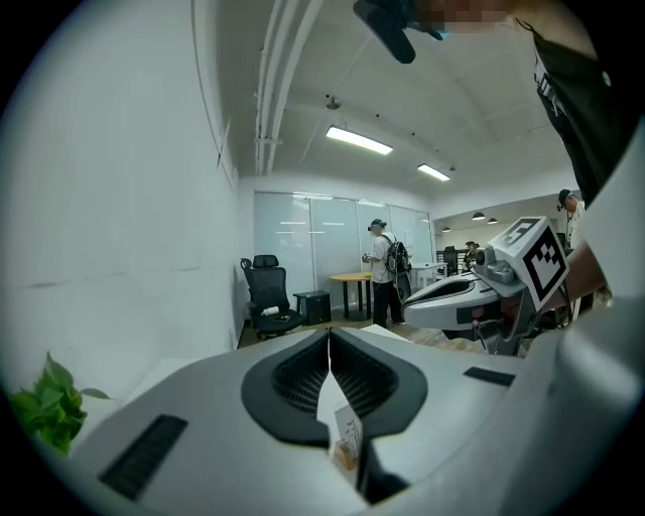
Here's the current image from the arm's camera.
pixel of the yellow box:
no yellow box in view
range to point <308, 321> (metres):
2.26
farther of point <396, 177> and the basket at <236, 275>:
not in the image
